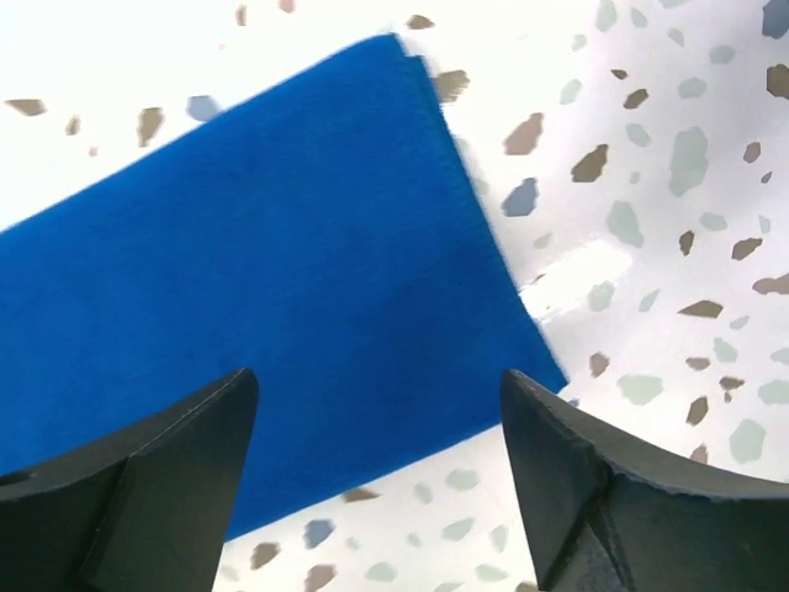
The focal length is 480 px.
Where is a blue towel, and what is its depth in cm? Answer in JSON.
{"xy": [305, 243], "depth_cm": 20.9}
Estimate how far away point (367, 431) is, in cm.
22.4
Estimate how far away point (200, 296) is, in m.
0.216
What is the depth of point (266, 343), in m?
0.218
